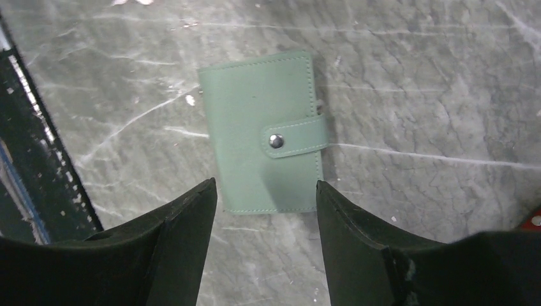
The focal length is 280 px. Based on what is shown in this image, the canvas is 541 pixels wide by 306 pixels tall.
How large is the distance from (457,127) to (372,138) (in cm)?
5.2

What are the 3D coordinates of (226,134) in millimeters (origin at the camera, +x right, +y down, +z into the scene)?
(-34, -12, 189)

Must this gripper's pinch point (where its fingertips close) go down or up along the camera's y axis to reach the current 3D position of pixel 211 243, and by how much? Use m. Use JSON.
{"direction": "down", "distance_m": 0.060}

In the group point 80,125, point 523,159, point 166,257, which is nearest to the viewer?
point 166,257

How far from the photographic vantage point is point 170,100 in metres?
0.211

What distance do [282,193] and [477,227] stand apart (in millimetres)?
135

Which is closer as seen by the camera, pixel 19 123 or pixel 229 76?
pixel 229 76

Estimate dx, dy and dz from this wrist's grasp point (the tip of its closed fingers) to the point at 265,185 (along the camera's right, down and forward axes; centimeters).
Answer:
(-0.2, 0.5, 4.7)

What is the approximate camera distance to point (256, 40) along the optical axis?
0.187 meters

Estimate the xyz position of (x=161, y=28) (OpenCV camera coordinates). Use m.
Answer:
(-0.082, -0.089, 0.199)

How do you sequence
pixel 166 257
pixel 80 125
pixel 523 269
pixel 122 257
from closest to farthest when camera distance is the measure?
pixel 523 269 → pixel 122 257 → pixel 166 257 → pixel 80 125

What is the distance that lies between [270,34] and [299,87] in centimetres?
4.5

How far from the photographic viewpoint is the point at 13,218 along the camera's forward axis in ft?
0.898

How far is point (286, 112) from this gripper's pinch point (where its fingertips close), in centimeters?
5.3

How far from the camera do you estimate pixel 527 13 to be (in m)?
0.152

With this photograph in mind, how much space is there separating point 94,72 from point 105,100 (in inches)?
0.89

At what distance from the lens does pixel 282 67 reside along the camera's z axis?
0.170 meters

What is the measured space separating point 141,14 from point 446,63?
0.685 feet

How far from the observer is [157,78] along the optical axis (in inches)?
8.23

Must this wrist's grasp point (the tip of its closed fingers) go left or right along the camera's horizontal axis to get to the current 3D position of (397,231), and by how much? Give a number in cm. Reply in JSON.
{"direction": "right", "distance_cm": 4.1}

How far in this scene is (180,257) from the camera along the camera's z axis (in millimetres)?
92

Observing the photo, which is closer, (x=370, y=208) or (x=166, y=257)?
(x=166, y=257)

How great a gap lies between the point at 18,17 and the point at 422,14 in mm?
302

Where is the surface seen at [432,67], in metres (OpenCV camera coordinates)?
(0.096, -0.051, 0.168)

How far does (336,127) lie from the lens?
0.623ft

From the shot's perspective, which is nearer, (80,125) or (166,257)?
(166,257)

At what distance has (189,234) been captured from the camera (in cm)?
10.2
